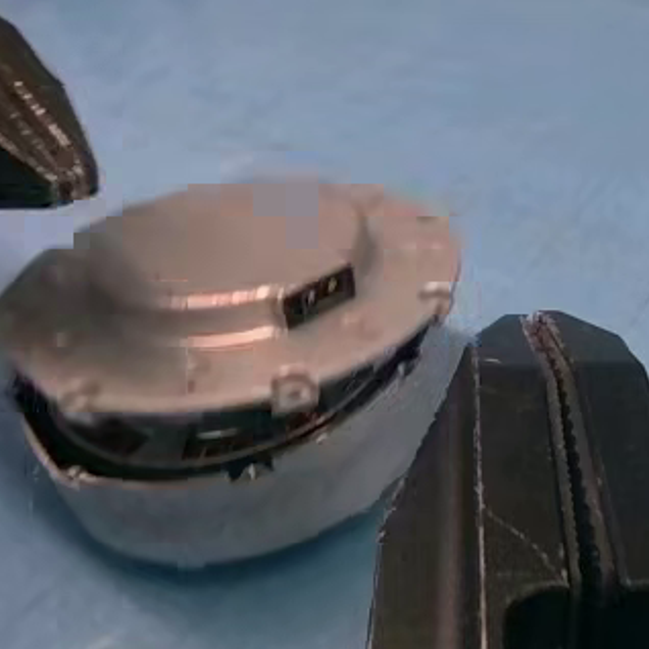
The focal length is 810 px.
Before I do anything, I need to know how wide the round silver motor housing seen at <233, 356> is. [meters] Return JSON.

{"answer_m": 0.090}

how far away is the round silver motor housing seen at <233, 356> from the camera in this shot
[meters] Return JSON.

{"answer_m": 0.149}

